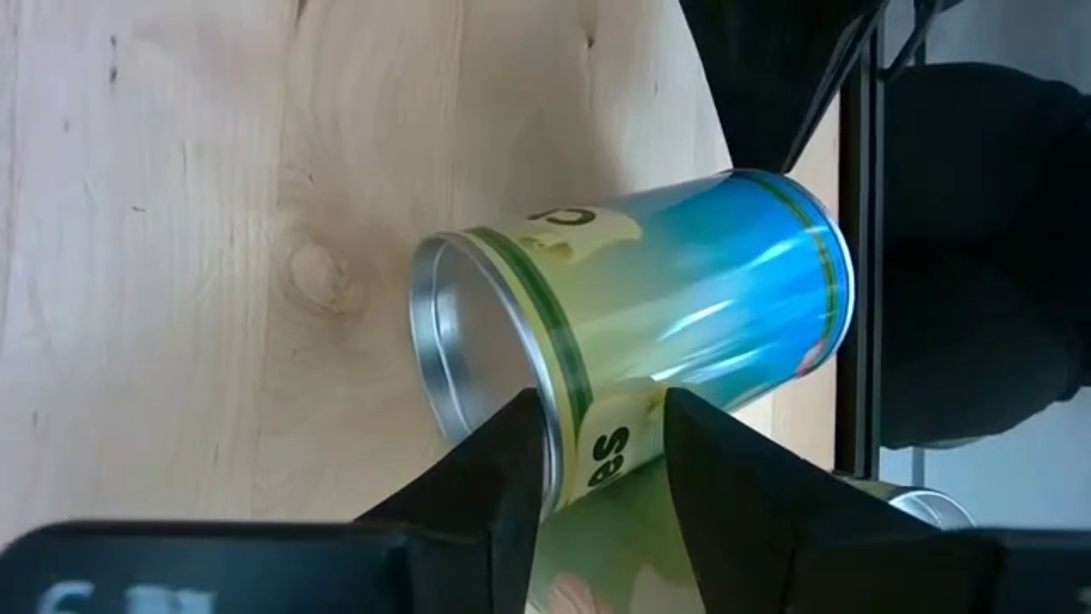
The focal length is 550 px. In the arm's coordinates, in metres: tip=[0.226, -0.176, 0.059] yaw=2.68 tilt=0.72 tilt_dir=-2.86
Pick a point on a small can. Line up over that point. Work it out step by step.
Small can: at (672, 287)
Where the gripper would land: (601, 409)
Gap right in the image ~ 0.014 m
Gap up in the image ~ 0.025 m
Image right, in the arm's axes = (cos(yaw), sin(yaw)) = (cos(2.68), sin(2.68)) = (-0.895, 0.445)
Image up, in the arm's axes = (-sin(yaw), cos(yaw)) = (-0.445, -0.895)
Move = gap right * image right + gap up * image up = 0.014 * (-0.895, 0.445) + 0.025 * (-0.445, -0.895) = (-0.024, -0.016) m
Goal = tip + move = (0.226, -0.176) + (-0.024, -0.016) = (0.202, -0.192) m
Length of the move = sqrt((-0.024)**2 + (-0.016)**2) = 0.029 m
Lined up already (within 0.02 m)? 0.029 >= 0.02, so no
